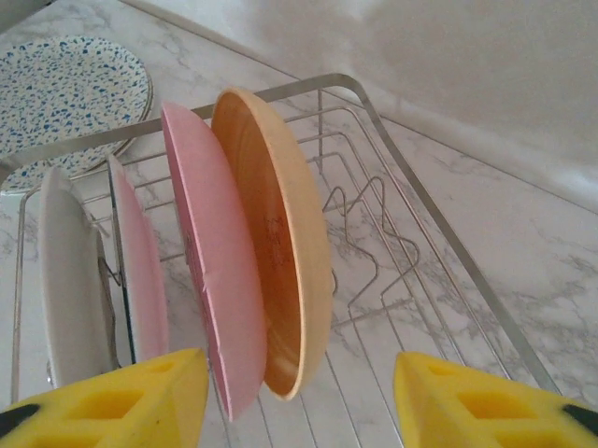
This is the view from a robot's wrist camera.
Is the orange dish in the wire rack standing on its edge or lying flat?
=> Standing on its edge
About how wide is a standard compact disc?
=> About 12 centimetres
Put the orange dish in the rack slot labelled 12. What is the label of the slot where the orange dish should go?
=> Slot 12
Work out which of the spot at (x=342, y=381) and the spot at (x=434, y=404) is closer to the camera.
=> When the spot at (x=342, y=381) and the spot at (x=434, y=404) are compared by distance to the camera, the closer is the spot at (x=434, y=404).
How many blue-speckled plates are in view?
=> There is one blue-speckled plate.
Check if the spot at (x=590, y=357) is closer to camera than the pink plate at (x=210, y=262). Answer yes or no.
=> No
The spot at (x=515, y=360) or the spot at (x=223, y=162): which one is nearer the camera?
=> The nearer to the camera, of the spot at (x=515, y=360) and the spot at (x=223, y=162), is the spot at (x=223, y=162).
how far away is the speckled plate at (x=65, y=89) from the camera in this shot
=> The scene depth at the speckled plate at (x=65, y=89) is 45.6 centimeters.
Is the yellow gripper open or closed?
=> The gripper is open.
